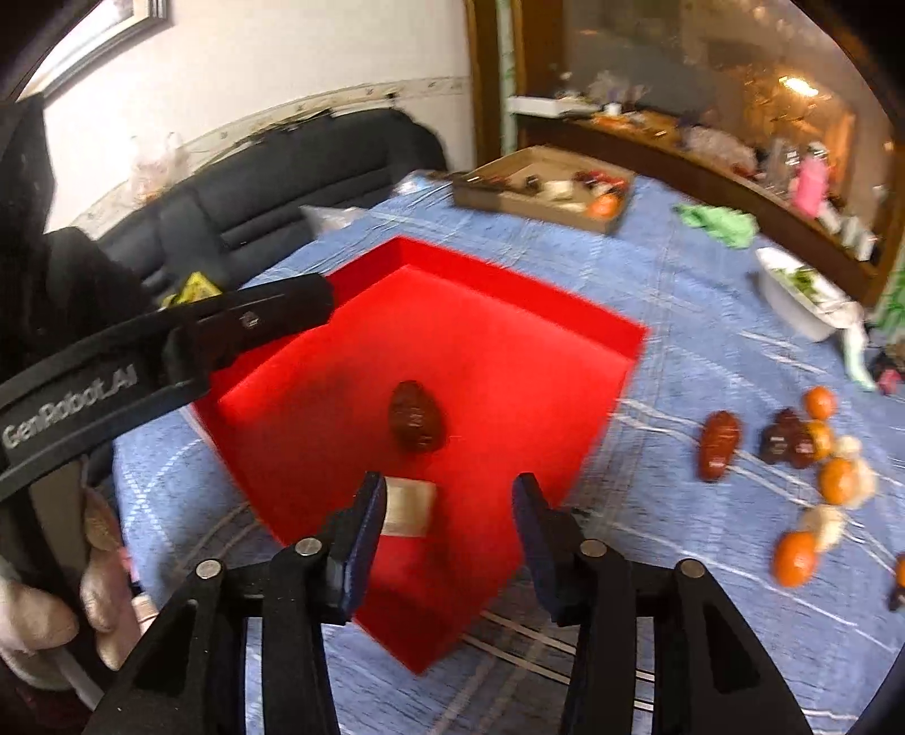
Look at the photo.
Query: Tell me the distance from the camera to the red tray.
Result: Approximately 25.9 centimetres.
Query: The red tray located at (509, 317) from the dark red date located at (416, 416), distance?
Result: Approximately 12.4 centimetres.
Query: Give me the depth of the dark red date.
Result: Approximately 17.7 centimetres.
